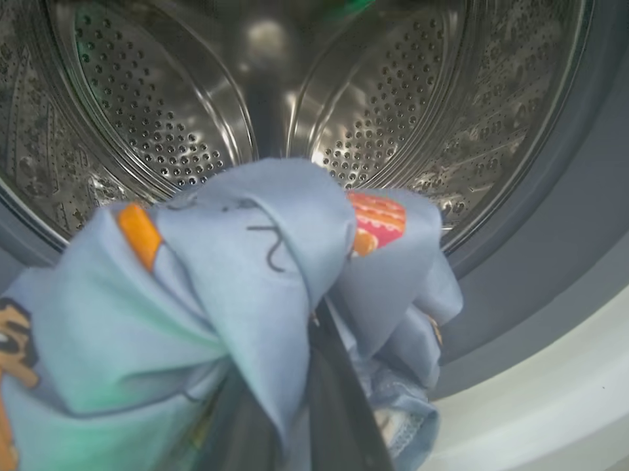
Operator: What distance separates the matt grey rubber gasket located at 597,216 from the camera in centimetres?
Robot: 14.5cm.
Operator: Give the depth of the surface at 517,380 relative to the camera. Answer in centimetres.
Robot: 17.5cm.
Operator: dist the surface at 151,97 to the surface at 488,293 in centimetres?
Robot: 43.4cm.
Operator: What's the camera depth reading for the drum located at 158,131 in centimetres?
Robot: 42.4cm.
